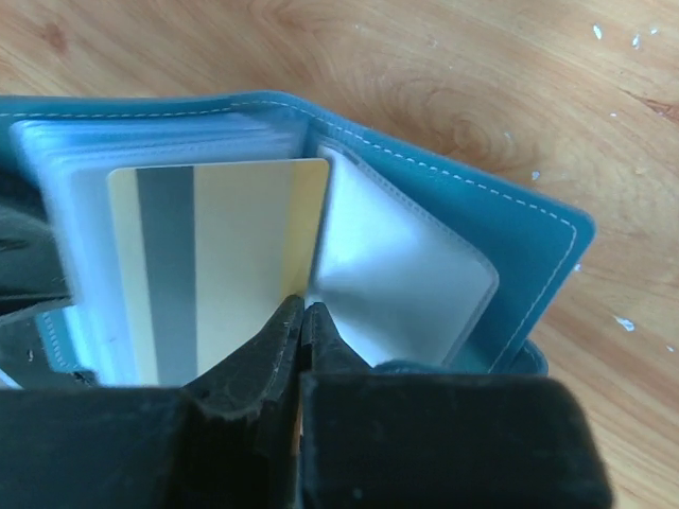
the surface at (378, 284) depth value (metres): 0.125
the surface at (656, 77) depth value (metres): 0.136
the surface at (308, 50) depth value (metres): 0.171
the surface at (127, 64) depth value (metres): 0.203
the surface at (602, 192) depth value (metres): 0.151
the surface at (484, 300) depth value (metres): 0.110
